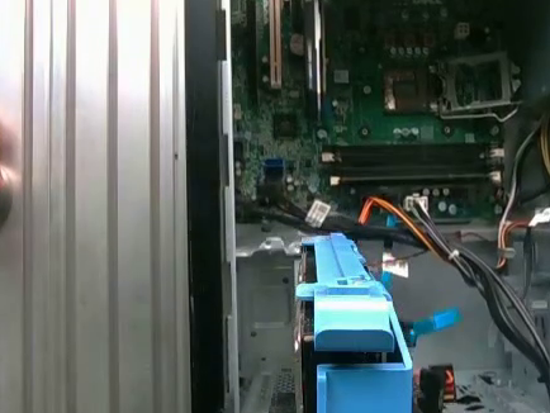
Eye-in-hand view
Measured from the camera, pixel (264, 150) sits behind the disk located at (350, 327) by 34.4cm.
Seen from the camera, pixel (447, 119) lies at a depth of 44.4cm.
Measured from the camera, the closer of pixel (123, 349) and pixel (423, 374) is pixel (423, 374).
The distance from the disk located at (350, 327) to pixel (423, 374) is 20.0cm.
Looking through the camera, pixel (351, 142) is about 44.9cm away.
